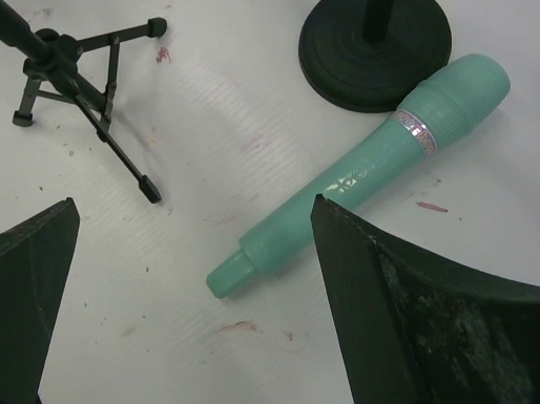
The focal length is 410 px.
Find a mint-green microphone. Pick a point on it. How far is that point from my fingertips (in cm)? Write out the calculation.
Where the fingertips would meet: pixel (194, 210), depth ≈ 14.9 cm
Mint-green microphone: pixel (447, 105), depth ≈ 25.4 cm
Ahead = object depth − fingertip depth = 25.4 − 14.9 = 10.5 cm
Right of the fingertips ≈ 15.3 cm
Down from the fingertips ≈ -5.1 cm
Distance = √(ahead² + right² + down²) = √(10.5² + 15.3² + (-5.1)²) = 19.2 cm
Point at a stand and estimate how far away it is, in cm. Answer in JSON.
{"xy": [374, 38], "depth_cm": 29.7}
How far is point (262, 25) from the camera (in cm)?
34.9
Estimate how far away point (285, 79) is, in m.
0.330
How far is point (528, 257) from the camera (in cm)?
25.6
